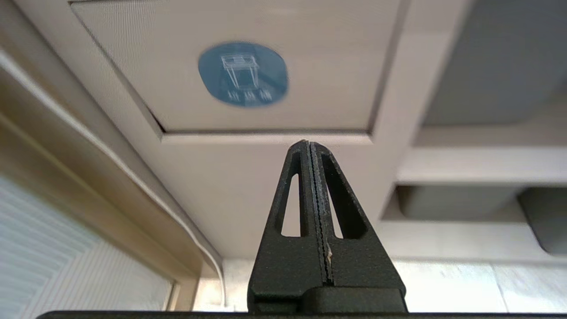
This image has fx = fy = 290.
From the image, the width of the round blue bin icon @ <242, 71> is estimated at 10.1 centimeters.
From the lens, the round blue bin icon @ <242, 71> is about 33.0 centimeters away.
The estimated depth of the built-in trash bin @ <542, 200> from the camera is 77.5 centimeters.
